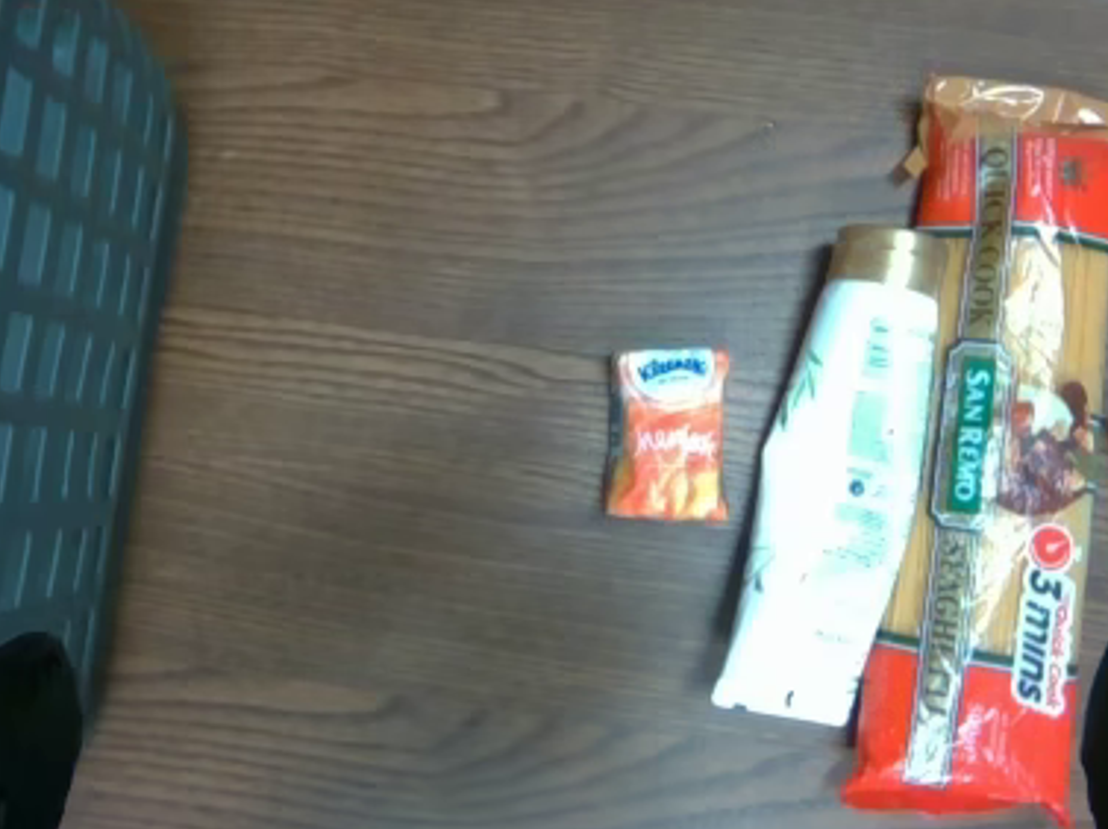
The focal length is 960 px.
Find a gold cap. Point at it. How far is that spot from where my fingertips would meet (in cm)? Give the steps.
Where the fingertips would meet: at (558, 691), depth ≈ 9.5 cm
Gold cap: at (889, 257), depth ≈ 39.8 cm
Ahead = object depth - fingertip depth = 39.8 - 9.5 = 30.3 cm
Right of the fingertips ≈ 13.5 cm
Down from the fingertips ≈ -7.4 cm
Straight-line distance = sqrt(ahead^2 + right^2 + down^2) = sqrt(30.3^2 + 13.5^2 + (-7.4)^2) = 34.0 cm
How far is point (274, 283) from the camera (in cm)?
45.5
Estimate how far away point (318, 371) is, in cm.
44.8
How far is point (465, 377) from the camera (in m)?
0.445
